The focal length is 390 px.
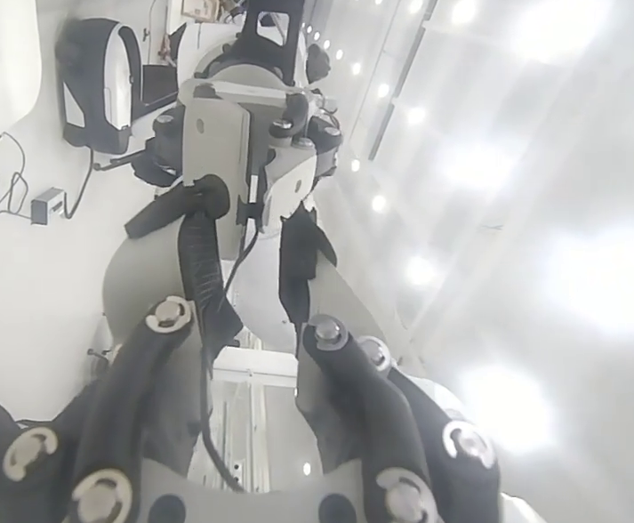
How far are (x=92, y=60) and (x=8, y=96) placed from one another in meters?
1.919

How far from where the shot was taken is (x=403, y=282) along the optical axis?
18.576ft

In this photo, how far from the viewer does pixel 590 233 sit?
13.398 feet

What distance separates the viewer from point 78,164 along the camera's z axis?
236.2cm

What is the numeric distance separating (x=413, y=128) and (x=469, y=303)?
2.403m

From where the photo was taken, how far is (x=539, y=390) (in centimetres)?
445.9

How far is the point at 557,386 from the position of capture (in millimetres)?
4333

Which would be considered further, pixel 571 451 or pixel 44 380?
pixel 571 451

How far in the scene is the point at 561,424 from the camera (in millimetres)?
4317

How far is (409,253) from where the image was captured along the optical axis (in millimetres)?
5569

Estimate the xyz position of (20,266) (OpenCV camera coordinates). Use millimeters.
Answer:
(-1513, 19, 1823)

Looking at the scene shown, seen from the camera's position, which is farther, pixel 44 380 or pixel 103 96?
pixel 44 380

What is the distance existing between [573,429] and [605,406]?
1.241 ft

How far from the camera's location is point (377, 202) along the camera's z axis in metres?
6.008

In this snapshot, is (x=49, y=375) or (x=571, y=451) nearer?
(x=49, y=375)

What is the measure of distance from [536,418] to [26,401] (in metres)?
4.542

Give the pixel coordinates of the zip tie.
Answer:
[204, 382]

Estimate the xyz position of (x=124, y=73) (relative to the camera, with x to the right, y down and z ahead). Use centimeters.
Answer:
(-111.4, -109.0, 206.7)
